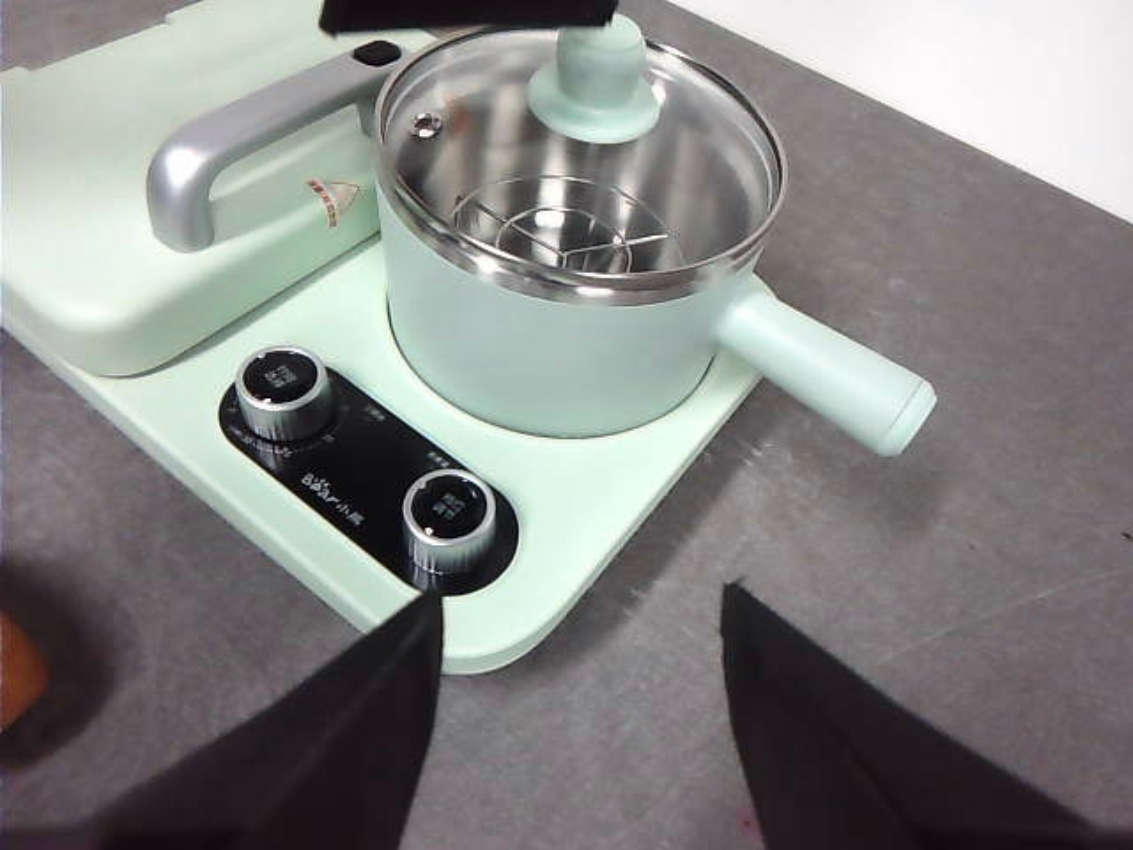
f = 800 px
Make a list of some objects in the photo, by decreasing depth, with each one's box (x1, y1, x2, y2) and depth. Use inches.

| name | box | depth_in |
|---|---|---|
| mint green pot | [375, 18, 935, 455] | 12.9 |
| mint green electric cooker | [0, 0, 933, 673] | 12.4 |
| orange round object | [0, 613, 50, 730] | 10.6 |

